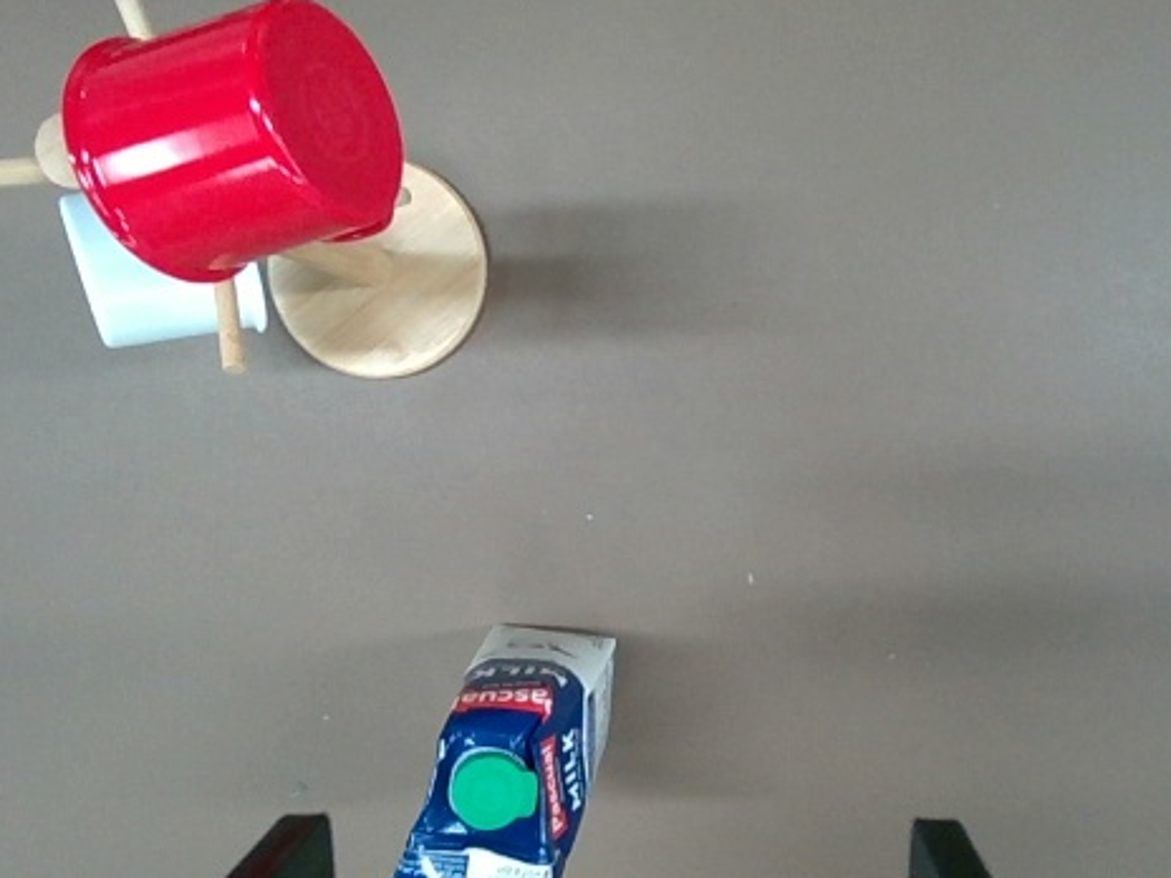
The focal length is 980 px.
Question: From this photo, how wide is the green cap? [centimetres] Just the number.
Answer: 3.6

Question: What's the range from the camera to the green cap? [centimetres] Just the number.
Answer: 40.6

